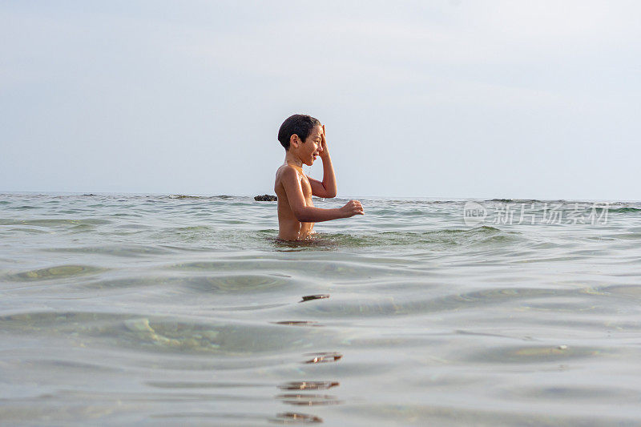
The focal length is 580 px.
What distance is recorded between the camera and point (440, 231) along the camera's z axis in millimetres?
7293

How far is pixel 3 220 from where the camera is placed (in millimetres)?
8883

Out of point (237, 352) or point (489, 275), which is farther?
point (489, 275)

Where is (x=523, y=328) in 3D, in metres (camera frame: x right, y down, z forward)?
(0.86, 0.48, 2.46)

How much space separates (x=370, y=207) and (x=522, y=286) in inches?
498

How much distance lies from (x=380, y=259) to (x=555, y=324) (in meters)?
2.12

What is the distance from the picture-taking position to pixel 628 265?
14.5 ft

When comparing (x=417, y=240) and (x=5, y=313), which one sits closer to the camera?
(x=5, y=313)

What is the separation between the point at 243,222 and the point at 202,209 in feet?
14.2

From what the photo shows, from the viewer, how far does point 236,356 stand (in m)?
2.06

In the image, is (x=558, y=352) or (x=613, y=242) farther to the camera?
(x=613, y=242)

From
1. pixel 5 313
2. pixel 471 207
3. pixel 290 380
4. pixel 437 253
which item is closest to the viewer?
pixel 290 380

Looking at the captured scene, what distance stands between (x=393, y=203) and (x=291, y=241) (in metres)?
16.1

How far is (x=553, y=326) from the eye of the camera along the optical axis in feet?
8.27

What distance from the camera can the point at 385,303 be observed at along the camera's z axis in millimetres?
2977

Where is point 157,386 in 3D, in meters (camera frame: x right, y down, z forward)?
(-0.48, 0.51, 1.71)

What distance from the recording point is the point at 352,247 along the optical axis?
211 inches

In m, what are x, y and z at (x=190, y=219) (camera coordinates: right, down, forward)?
(-2.31, 0.10, 10.34)

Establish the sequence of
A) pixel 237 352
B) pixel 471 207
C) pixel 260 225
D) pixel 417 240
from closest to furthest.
pixel 237 352
pixel 417 240
pixel 260 225
pixel 471 207

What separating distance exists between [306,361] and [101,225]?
6932mm

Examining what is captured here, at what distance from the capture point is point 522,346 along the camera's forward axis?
2.14 metres

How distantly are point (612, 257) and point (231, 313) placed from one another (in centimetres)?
366

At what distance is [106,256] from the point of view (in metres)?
4.69
